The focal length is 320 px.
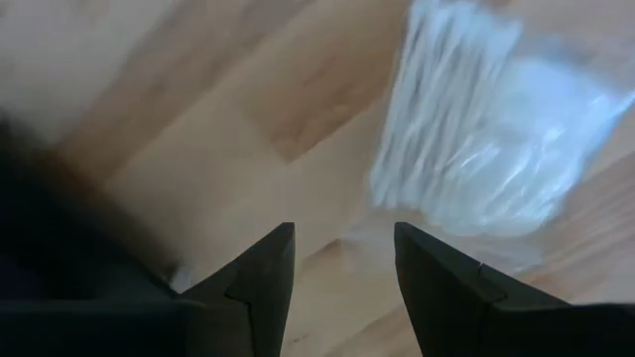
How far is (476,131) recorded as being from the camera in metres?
0.136

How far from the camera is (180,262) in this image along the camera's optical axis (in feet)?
0.521

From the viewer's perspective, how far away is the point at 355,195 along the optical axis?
0.483ft

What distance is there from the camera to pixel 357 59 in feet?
0.406

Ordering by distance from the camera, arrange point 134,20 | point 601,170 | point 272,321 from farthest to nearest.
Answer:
1. point 601,170
2. point 134,20
3. point 272,321

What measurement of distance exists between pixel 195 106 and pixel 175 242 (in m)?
0.068

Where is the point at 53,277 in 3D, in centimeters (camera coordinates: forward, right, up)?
(14.0, -11.8, -4.2)

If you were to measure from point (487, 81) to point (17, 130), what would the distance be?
0.631 feet

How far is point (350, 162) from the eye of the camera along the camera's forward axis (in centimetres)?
14.0

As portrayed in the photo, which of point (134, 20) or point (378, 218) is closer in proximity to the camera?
point (134, 20)

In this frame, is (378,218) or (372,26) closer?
(372,26)

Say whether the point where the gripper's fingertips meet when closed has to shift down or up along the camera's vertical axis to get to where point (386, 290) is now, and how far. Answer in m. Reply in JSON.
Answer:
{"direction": "down", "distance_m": 0.039}

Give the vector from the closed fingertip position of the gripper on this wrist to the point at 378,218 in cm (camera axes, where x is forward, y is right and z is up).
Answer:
(4.3, 1.8, 0.1)

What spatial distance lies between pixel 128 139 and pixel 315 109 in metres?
0.079

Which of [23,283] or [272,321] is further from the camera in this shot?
[23,283]

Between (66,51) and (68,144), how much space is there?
0.124 feet

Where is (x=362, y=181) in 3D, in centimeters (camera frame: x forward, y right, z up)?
(14.4, 1.9, 0.0)

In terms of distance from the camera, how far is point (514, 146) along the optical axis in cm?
13.8

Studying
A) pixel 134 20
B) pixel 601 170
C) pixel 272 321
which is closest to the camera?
pixel 272 321

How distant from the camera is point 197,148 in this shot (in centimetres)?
13.6

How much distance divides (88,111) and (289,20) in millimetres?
88

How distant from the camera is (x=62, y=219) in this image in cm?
13.8

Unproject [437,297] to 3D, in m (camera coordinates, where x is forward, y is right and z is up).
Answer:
(0.075, 0.028, -0.027)

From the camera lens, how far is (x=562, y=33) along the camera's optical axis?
4.80 inches

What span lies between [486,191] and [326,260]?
0.082m

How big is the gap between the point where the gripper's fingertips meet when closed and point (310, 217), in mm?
44

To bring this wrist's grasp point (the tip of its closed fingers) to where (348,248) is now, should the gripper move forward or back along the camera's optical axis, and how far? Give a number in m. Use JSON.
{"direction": "forward", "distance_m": 0.049}
